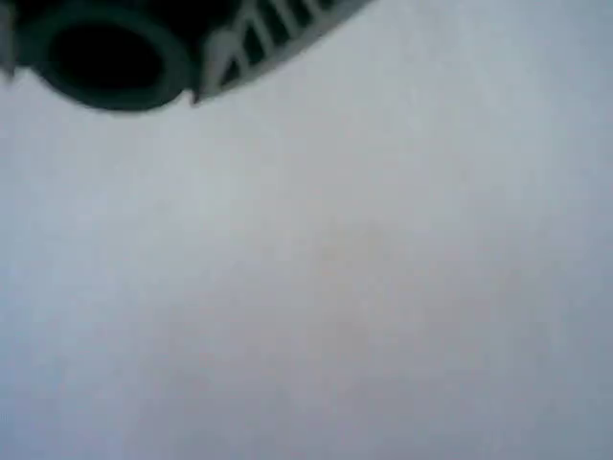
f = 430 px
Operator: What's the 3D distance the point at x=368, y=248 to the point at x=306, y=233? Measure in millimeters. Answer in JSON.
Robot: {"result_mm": 33}
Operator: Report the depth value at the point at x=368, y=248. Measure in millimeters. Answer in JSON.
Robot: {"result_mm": 222}
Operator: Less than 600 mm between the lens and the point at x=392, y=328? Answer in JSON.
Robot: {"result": true}
